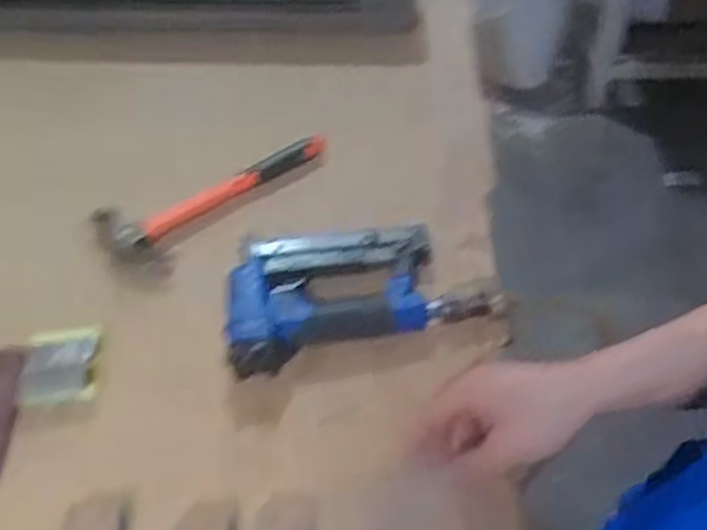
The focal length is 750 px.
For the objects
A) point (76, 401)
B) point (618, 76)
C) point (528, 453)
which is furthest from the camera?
point (618, 76)

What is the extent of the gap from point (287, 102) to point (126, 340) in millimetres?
534

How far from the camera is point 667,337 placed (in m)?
0.504

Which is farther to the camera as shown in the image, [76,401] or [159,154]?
[159,154]

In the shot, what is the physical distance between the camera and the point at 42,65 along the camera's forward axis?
1.033m

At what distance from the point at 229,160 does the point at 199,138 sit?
105 mm

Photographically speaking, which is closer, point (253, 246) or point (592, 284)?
point (253, 246)

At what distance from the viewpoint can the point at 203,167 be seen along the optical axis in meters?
1.292

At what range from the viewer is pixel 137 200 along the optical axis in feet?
4.313

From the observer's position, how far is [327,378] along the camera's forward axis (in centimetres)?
63.9

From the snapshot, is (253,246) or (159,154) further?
(159,154)

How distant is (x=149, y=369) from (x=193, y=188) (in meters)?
0.741

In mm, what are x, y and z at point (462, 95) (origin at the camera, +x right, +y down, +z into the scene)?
(134, -208, 918)

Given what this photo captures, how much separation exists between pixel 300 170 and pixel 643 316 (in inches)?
67.17

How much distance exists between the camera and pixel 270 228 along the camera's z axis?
2.746ft

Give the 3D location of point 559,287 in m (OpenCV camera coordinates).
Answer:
(0.590, 0.064, 2.136)

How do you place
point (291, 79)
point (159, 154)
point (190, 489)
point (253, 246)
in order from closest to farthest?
point (190, 489) < point (253, 246) < point (291, 79) < point (159, 154)

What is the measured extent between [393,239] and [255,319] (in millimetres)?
161

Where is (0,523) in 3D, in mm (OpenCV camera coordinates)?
(-268, 196, 566)

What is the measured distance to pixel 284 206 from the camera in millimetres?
835

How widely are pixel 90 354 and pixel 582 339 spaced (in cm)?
177.4

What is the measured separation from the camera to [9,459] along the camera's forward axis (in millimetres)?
606

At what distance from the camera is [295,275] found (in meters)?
0.694
